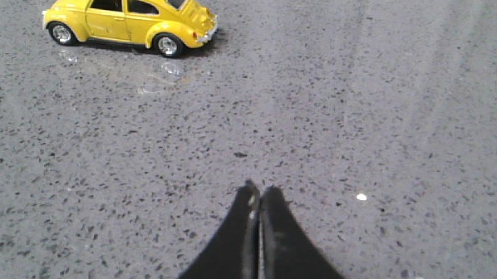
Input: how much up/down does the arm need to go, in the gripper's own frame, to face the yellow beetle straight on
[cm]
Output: That's 3.8 centimeters up, gripper frame.
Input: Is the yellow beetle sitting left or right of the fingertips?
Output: The answer is left.
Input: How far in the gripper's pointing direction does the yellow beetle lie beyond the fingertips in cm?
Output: Approximately 15.3 centimeters.
